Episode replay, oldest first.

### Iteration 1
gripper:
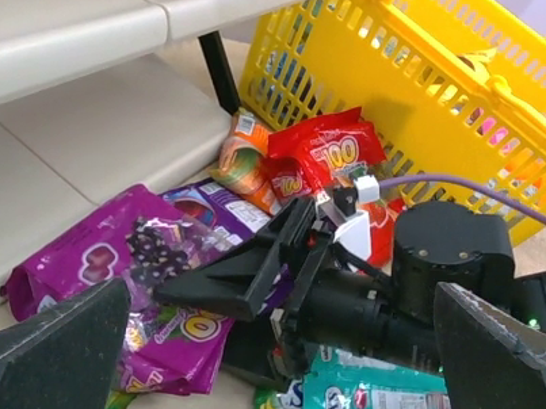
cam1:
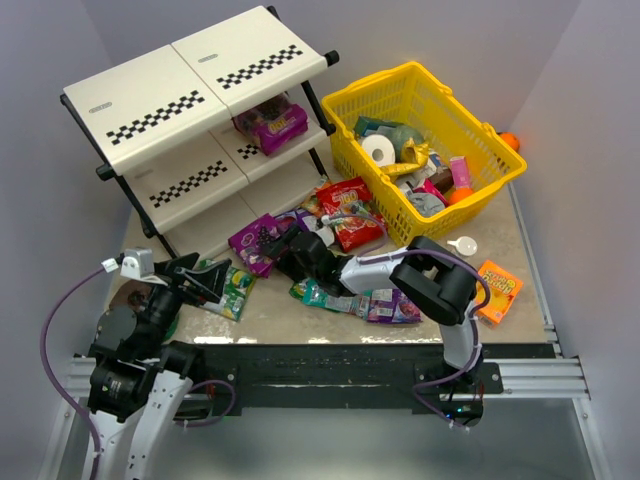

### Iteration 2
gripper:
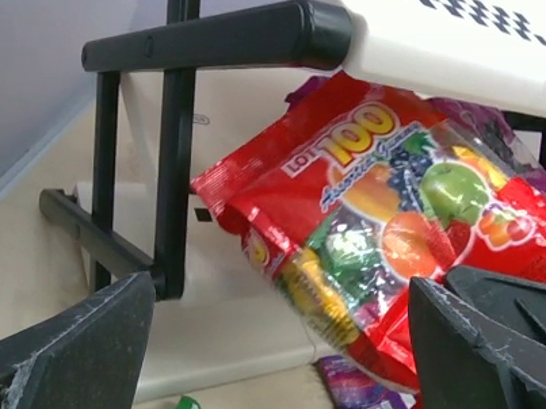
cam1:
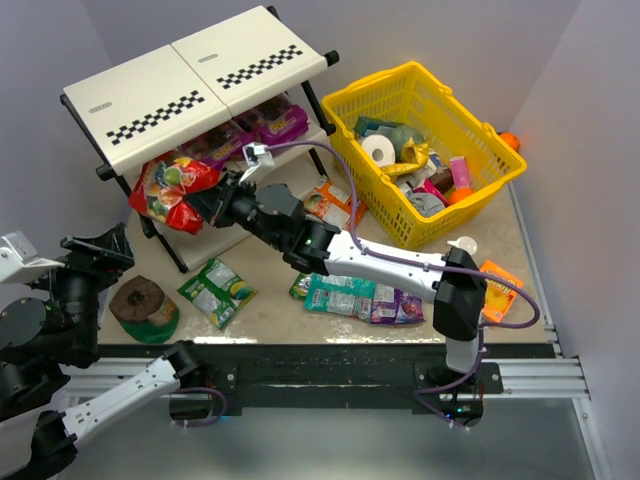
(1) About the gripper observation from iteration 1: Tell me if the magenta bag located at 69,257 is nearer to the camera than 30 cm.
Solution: No.
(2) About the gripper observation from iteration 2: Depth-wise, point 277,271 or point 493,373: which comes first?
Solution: point 493,373
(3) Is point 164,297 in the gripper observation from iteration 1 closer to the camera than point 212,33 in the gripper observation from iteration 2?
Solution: No.
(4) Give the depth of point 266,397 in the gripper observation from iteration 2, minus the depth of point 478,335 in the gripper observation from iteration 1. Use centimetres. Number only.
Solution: 46.9
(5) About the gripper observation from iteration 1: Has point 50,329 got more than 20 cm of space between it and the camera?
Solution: No.
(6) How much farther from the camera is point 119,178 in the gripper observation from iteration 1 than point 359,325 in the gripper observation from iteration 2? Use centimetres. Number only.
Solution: 26.0
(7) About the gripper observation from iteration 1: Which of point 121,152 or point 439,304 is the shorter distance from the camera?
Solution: point 439,304
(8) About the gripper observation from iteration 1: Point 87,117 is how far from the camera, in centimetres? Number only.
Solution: 53.6
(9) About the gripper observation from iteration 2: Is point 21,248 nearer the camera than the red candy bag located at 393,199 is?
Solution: No.
